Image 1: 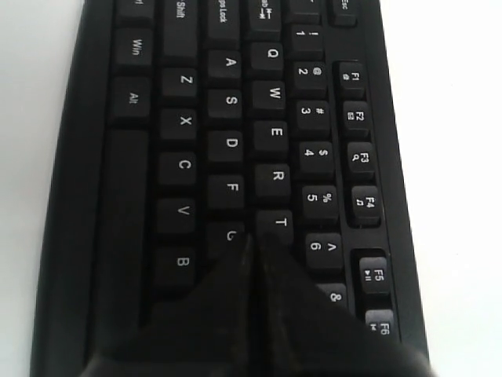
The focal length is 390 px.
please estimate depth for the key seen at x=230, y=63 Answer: about 16.7 cm
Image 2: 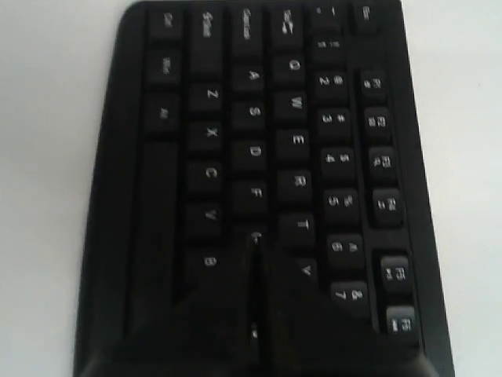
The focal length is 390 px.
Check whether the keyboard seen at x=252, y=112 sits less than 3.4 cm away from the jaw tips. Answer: nope
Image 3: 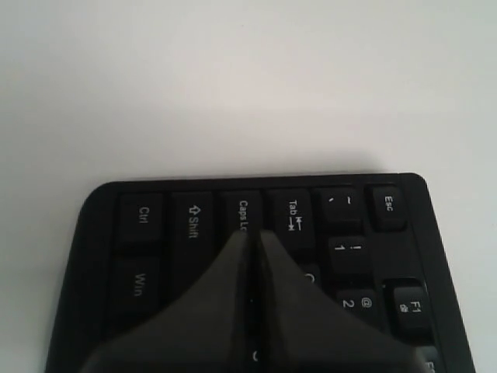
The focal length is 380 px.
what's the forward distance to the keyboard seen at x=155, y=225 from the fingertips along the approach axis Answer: about 2.4 cm
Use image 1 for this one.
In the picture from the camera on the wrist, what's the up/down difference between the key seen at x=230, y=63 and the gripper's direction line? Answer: up 5.9 cm
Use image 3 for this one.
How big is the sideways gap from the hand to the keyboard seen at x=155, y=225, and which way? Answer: left 3.5 cm
